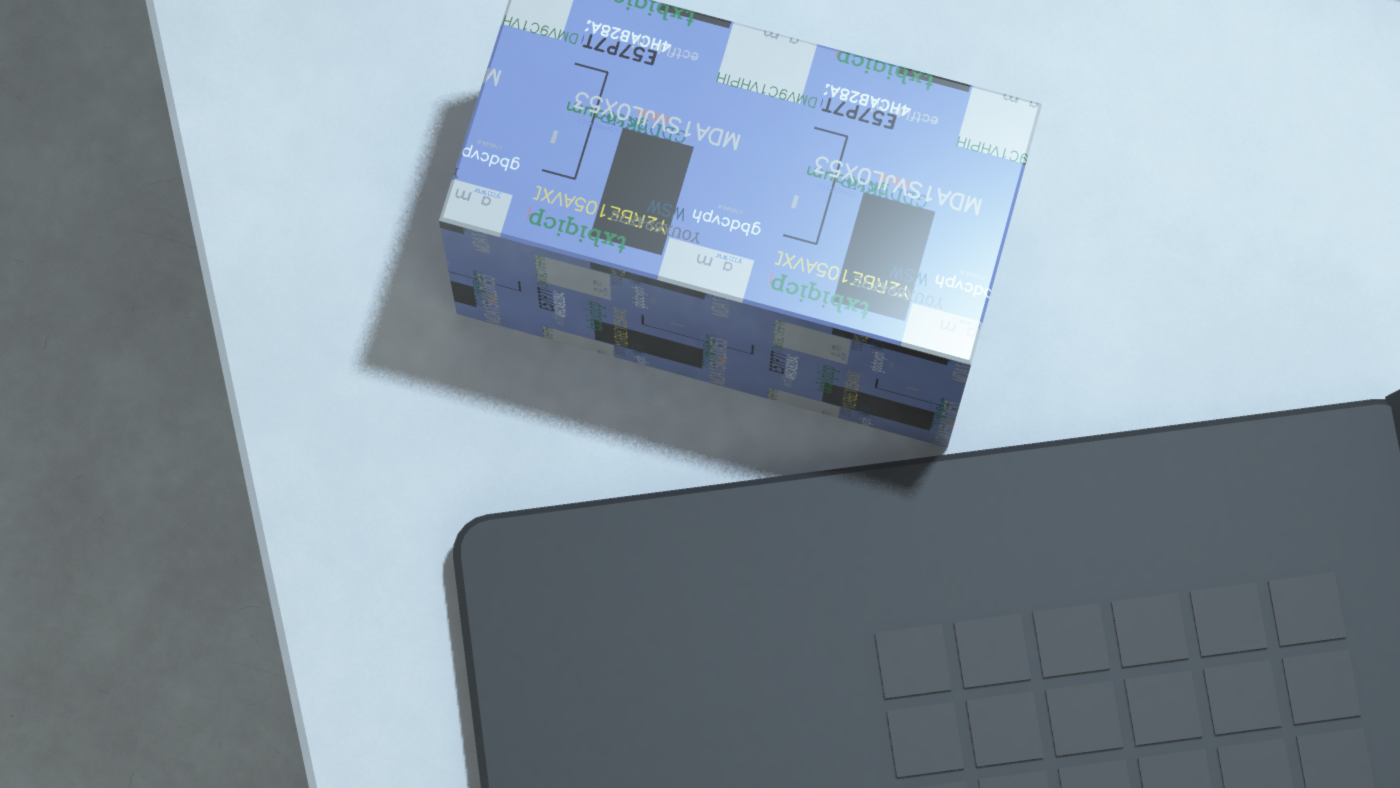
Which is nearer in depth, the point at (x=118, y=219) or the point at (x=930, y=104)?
the point at (x=930, y=104)
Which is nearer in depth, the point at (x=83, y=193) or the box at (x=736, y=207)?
the box at (x=736, y=207)
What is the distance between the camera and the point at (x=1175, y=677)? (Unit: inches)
approximately 34.4 inches
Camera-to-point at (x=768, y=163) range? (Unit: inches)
approximately 33.2 inches
